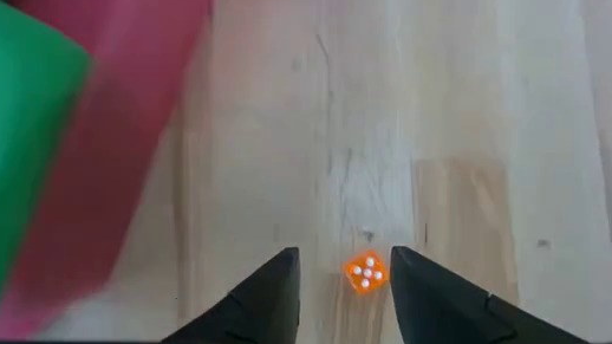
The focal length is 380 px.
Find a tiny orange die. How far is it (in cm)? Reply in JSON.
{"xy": [365, 271], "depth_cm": 15.9}
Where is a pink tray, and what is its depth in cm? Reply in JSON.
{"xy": [132, 18], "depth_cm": 17.1}
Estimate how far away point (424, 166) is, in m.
0.168
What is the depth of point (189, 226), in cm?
16.2
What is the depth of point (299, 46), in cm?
17.4
